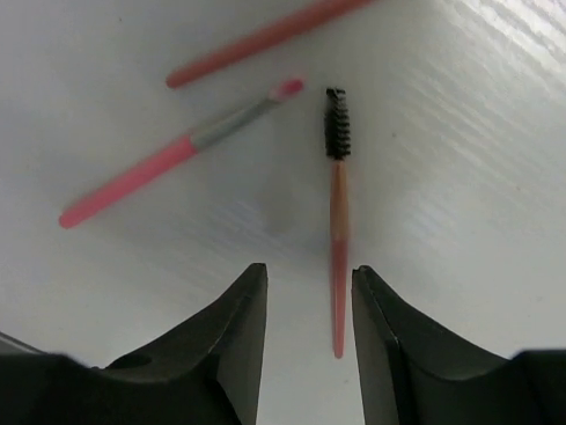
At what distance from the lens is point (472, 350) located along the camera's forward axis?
7.7 centimetres

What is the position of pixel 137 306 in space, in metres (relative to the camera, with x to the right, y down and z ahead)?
(-0.061, 0.039, 0.196)

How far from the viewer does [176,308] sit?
19.3 centimetres

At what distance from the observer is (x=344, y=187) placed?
0.146m

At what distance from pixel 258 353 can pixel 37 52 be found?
0.355 ft

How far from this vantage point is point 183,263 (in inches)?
7.00

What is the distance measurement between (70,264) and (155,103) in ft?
0.281

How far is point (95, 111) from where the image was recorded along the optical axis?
145 mm

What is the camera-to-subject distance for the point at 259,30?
0.122m

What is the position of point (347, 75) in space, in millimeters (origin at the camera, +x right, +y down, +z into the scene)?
(18, -38, 125)

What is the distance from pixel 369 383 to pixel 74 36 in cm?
12.4

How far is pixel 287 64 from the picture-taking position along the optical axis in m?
0.126

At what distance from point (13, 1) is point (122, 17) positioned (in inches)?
1.21

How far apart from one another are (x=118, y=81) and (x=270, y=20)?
0.050 m

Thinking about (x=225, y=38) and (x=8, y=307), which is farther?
(x=8, y=307)

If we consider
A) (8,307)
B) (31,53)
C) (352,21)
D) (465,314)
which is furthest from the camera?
(8,307)

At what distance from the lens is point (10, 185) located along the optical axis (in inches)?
6.66

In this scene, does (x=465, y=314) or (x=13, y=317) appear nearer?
(x=465, y=314)

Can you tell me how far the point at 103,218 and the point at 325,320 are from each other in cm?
9.3

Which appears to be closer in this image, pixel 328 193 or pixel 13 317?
pixel 328 193

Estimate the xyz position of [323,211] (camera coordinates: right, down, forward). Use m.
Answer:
(0.014, 0.000, 0.153)

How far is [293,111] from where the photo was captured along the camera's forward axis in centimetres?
13.4

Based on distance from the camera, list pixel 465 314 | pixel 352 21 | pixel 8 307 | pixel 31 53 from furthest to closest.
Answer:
pixel 8 307, pixel 465 314, pixel 31 53, pixel 352 21
